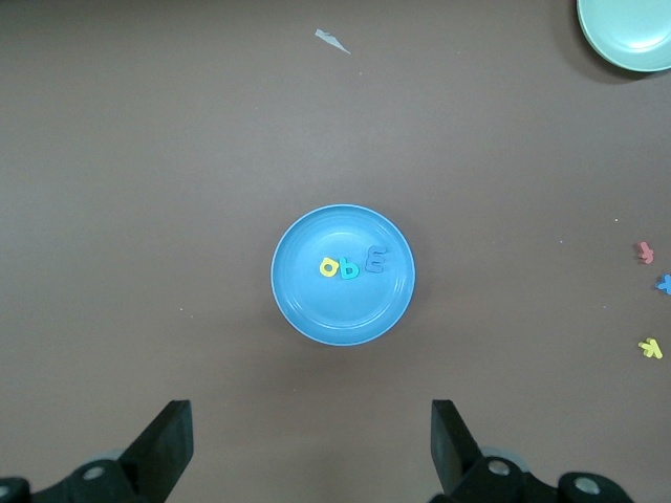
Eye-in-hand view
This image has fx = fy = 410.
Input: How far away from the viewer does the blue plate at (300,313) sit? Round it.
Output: about 22 inches
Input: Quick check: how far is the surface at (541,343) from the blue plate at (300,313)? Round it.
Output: about 14 inches
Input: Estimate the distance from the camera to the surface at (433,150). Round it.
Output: about 22 inches
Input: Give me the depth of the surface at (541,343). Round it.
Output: about 24 inches
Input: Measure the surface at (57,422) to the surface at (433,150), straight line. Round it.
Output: about 27 inches
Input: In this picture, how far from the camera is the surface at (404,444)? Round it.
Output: about 24 inches
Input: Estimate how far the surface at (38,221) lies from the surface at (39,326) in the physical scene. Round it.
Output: about 6 inches
